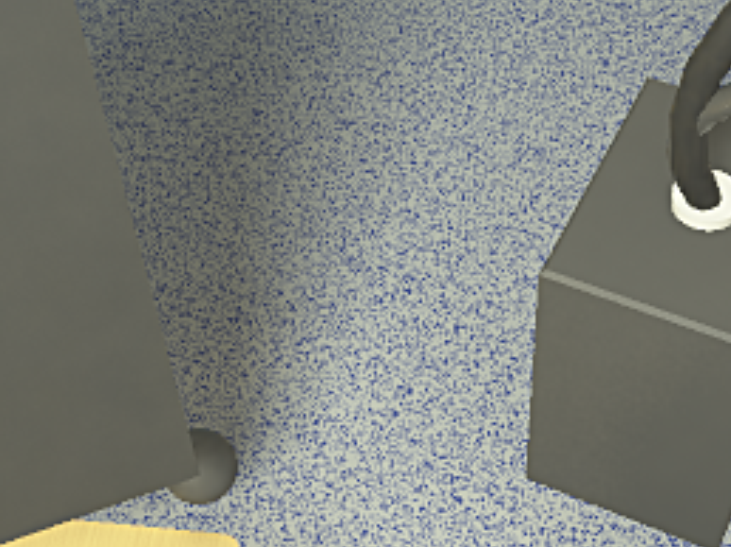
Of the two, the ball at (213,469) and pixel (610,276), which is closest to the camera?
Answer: pixel (610,276)
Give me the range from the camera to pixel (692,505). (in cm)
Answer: 64.0cm
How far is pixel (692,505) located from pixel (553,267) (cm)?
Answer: 13.7cm
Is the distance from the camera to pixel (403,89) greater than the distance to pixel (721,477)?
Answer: yes
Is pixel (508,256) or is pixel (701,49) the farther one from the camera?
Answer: pixel (508,256)
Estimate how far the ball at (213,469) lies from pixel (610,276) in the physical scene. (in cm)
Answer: 20.2cm
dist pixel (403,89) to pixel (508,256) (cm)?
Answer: 12.9cm
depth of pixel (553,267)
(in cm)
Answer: 57.4cm
